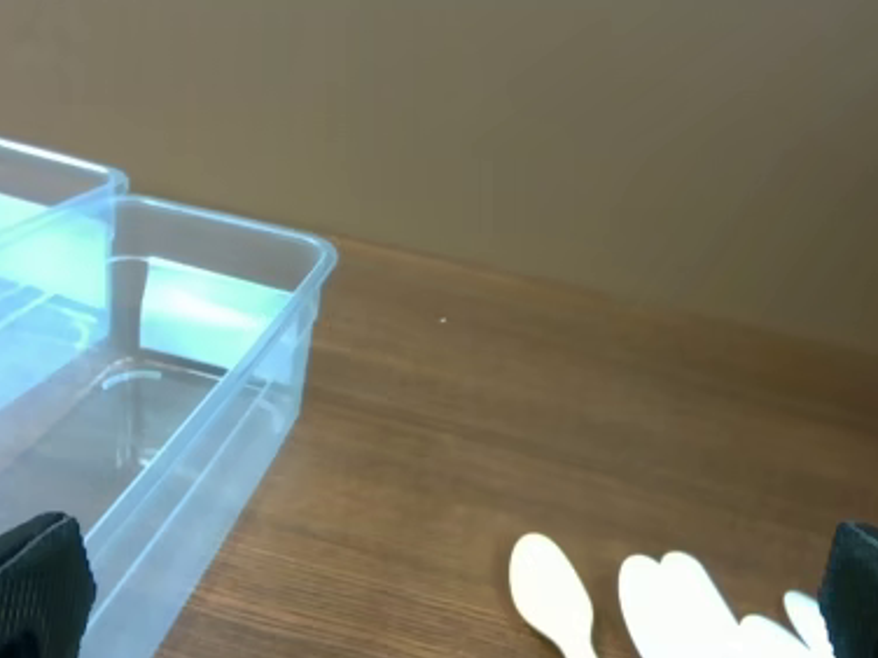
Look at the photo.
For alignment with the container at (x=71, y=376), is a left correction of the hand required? Yes.
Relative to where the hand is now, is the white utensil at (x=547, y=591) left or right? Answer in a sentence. Relative to the end effector, the white utensil at (x=547, y=591) falls on the right.
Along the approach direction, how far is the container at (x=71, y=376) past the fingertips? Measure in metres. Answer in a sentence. Depth-wise, along the approach, the container at (x=71, y=376) lies in front of the fingers by 0.276 metres.
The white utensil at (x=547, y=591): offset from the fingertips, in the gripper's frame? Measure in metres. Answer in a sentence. In the end effector's own frame, reaching the white utensil at (x=547, y=591) takes a move of 0.039 metres to the right, 0.192 metres down and 0.173 metres forward.
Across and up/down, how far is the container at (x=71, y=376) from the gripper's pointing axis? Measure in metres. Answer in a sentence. The in-plane displacement from the gripper axis to the container at (x=71, y=376) amounts to 0.210 metres to the left and 0.148 metres down.
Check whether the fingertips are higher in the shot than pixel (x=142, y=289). No.
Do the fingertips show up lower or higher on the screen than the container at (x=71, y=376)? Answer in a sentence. The fingertips are lower in the frame.
